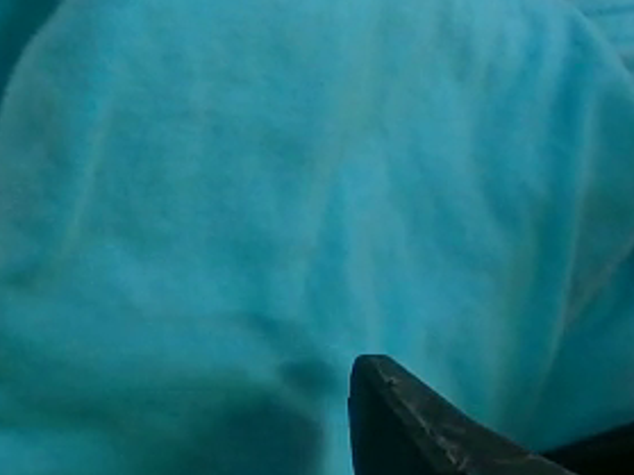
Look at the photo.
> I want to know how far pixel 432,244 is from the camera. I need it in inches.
6.8 in.
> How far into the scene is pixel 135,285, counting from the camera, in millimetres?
124 mm.
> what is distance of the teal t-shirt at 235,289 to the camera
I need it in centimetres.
13.6 cm.
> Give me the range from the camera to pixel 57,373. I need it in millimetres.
118 mm.
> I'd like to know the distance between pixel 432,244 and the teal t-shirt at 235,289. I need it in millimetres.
51 mm.
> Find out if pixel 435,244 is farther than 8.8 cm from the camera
Yes.
